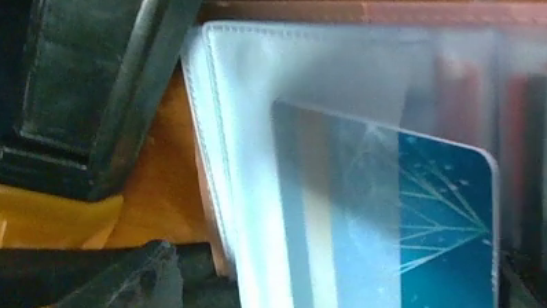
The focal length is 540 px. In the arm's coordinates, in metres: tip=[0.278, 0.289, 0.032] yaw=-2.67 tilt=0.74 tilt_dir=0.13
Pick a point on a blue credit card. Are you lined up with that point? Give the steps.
Blue credit card: at (389, 211)
Spot straight below the gripper: (361, 254)
Gap right in the image ~ 0.007 m
Gap up in the image ~ 0.011 m
Image right, in the arm's axes = (cos(yaw), sin(yaw)) = (cos(-2.67), sin(-2.67)) = (-0.891, -0.454)
Image up, in the arm's axes = (-sin(yaw), cos(yaw)) = (0.454, -0.891)
Move = gap right * image right + gap up * image up = 0.007 * (-0.891, -0.454) + 0.011 * (0.454, -0.891) = (-0.001, -0.013) m
Goal = tip + move = (0.278, 0.289) + (-0.001, -0.013) = (0.277, 0.276) m
Length of the move = sqrt((-0.001)**2 + (-0.013)**2) = 0.013 m
Lined up (within 0.02 m)? 0.013 < 0.02, so yes
